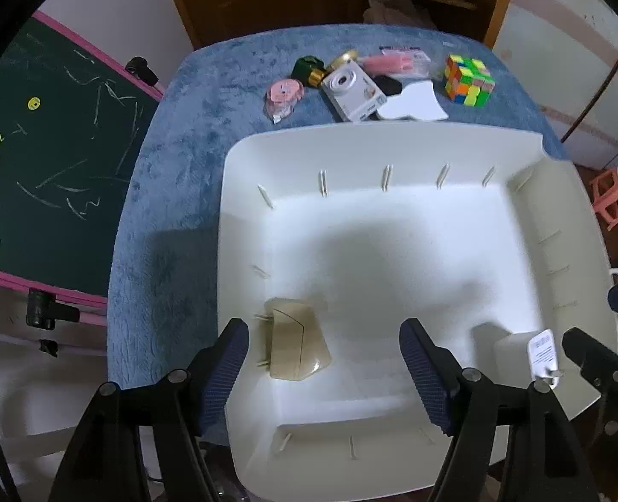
Give me the range from the camera to pixel [204, 358]. Roughly is fine.
8 cm

please estimate depth for pixel [430, 287]
Roughly is fine.
21 cm

Please tell me the depth of pixel [281, 129] as seen from the camera. Roughly is fine.
28 cm

depth from camera for pixel [306, 329]
Roughly is fine.
19 cm

Tell which is farther away: pixel [97, 300] or pixel [121, 102].
pixel [121, 102]

Straight-line distance, pixel [430, 287] to pixel [306, 329]? Roughly is fine.
11 cm

Depth to pixel [231, 72], please. Roughly is fine.
34 cm

